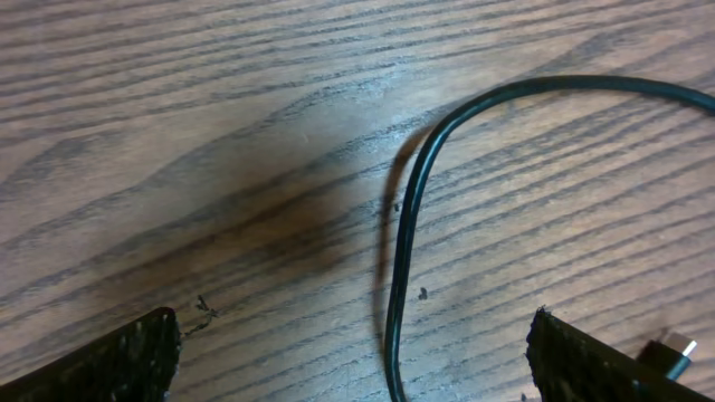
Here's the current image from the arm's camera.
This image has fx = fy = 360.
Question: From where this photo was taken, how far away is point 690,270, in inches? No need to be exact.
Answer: Around 5 in.

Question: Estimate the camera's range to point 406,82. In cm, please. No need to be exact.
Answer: Roughly 12 cm.

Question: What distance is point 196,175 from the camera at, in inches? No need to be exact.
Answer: Approximately 5 in.

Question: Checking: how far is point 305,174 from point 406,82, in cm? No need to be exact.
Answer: Just about 5 cm.

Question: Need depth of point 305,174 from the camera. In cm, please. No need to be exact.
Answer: Somewhere near 12 cm.

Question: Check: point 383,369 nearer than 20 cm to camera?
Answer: Yes.

